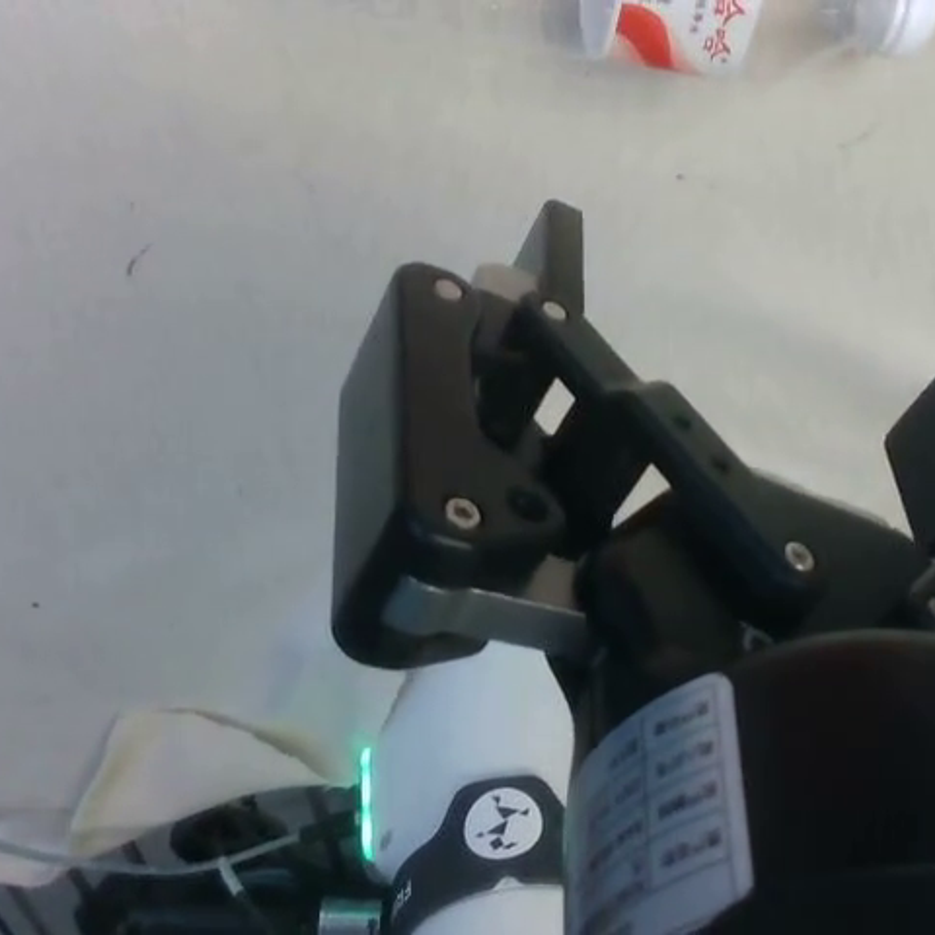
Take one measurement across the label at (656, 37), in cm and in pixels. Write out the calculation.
Actual size ≈ 5.6 cm
Edge pixels: (585, 37), (752, 37)
Size in pixels = 752 - 585 = 167 px
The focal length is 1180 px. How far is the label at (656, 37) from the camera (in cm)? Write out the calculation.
Depth = focal length × actual size / size in pixels = 1180 × 5.6 / 167 = 39.6 cm
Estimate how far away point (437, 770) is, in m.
0.59
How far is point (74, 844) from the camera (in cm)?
71.3
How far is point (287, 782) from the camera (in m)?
0.69
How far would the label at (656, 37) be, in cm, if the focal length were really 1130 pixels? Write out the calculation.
Depth = focal length × actual size / size in pixels = 1130 × 5.6 / 167 = 37.9 cm
